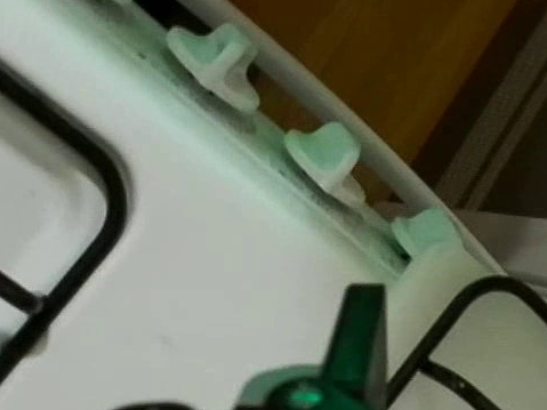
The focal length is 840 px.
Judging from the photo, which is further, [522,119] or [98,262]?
[522,119]

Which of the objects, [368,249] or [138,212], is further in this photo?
[368,249]

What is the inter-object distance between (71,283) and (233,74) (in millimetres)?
116

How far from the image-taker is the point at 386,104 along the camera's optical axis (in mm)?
1311

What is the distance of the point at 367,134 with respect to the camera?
1.645 feet

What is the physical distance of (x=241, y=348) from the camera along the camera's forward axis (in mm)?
350

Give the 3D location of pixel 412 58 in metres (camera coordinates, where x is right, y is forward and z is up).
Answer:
(0.219, 1.313, 0.231)

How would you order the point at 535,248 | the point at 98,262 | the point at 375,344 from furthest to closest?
the point at 535,248 → the point at 98,262 → the point at 375,344

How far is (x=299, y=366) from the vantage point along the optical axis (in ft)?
1.17

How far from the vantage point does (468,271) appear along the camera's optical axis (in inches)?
14.18

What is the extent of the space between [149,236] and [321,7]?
3.259 ft

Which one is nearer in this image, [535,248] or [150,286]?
[150,286]

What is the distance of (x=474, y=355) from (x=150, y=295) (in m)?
0.14

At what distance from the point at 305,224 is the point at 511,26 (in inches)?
43.47

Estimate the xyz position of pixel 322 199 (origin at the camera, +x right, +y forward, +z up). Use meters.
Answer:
(0.023, 0.384, 0.003)

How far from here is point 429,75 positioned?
51.97 inches

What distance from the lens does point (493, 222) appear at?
98.1 centimetres

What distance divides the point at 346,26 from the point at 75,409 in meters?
1.03

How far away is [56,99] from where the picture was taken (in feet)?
1.06

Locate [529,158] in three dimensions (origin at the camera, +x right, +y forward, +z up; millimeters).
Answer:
(429, 1370, 81)

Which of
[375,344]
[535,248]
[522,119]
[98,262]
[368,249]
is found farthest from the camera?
[522,119]

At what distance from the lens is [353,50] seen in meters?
1.29

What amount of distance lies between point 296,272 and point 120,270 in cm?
6.8
